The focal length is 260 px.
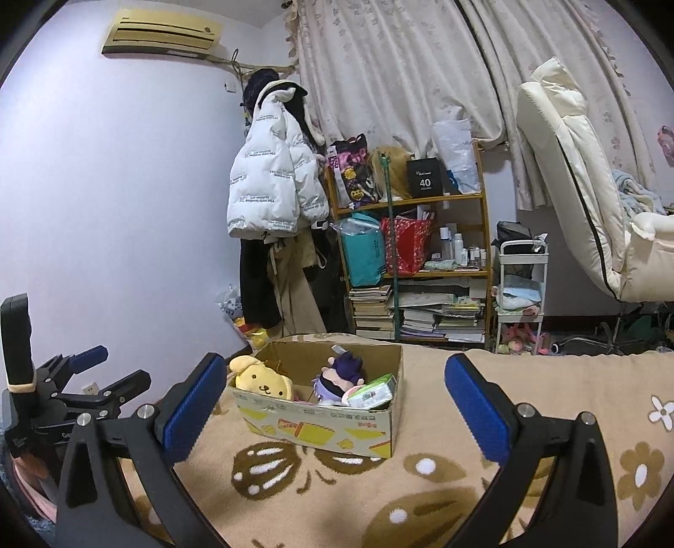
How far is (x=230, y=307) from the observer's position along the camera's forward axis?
1247 mm

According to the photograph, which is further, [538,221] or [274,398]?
[538,221]

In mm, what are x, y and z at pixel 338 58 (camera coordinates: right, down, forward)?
(17, -1273, 1095)

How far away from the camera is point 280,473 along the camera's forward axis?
11.79 inches

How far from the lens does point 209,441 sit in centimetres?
36.1

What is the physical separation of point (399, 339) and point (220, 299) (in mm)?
930

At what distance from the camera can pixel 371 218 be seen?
113.5 centimetres

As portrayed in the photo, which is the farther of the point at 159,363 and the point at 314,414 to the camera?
the point at 159,363

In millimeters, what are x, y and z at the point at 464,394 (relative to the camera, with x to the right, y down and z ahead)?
(51, 45, 87)

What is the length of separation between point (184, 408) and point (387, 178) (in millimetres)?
1124

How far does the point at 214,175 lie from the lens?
127.1cm

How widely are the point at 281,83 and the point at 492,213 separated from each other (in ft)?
4.139

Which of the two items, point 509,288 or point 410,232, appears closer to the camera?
point 509,288

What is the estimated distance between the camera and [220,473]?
11.56 inches

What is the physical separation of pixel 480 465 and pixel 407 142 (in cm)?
128.8

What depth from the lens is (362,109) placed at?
115.9cm

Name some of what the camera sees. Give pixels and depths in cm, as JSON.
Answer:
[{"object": "yellow plush", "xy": [263, 377], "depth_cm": 36.1}]

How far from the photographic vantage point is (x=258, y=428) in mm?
366
